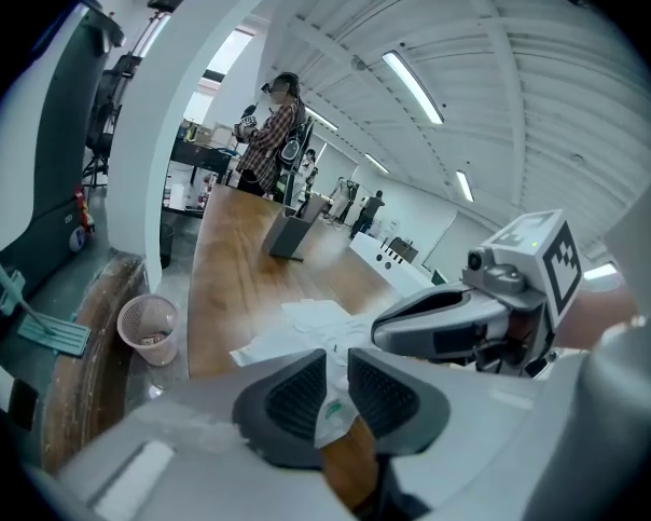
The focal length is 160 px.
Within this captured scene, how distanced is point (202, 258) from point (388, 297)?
0.478 metres

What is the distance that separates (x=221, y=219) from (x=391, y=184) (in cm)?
590.4

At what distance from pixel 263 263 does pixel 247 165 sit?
108.8cm

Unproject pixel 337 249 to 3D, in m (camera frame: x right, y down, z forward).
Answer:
(0.048, -0.042, 0.631)

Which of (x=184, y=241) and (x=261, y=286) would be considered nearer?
(x=261, y=286)

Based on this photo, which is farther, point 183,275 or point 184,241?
point 184,241

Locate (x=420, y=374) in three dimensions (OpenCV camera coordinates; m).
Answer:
(0.044, 0.053, 0.059)

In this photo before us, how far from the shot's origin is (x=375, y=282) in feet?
1.747

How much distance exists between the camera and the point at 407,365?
0.228ft

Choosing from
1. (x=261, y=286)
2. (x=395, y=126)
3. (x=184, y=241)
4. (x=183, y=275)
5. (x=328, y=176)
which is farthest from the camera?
(x=328, y=176)

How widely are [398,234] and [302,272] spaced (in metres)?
5.193

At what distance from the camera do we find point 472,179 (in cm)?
249.5

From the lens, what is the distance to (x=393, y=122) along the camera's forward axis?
249.3cm

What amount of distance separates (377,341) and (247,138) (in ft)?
4.603

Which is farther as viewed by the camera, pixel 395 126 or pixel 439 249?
pixel 439 249

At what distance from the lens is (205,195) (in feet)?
3.952

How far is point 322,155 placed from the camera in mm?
4739

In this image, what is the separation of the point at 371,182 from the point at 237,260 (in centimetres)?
585.7

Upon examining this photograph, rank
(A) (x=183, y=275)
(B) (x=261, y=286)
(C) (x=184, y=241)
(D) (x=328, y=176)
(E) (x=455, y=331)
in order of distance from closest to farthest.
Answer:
(E) (x=455, y=331), (B) (x=261, y=286), (A) (x=183, y=275), (C) (x=184, y=241), (D) (x=328, y=176)

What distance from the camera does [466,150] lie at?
1.919 metres

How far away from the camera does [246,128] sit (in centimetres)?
91.2

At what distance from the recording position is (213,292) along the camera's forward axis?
0.197 metres

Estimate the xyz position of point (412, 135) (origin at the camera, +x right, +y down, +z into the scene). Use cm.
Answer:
(160.2, -236.8, 240.8)
